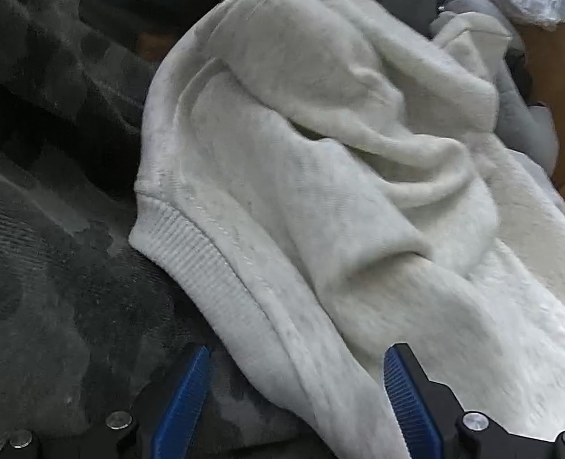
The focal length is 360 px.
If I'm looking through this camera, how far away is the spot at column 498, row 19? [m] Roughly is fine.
It's about 0.39 m away.
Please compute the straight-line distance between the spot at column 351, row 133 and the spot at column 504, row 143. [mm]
That's roughly 322 mm.
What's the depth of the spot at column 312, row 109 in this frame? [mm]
It's about 162 mm away.
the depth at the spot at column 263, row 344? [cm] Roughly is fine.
Roughly 13 cm.
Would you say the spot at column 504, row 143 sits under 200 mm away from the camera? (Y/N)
N
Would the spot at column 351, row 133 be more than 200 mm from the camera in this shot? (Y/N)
N
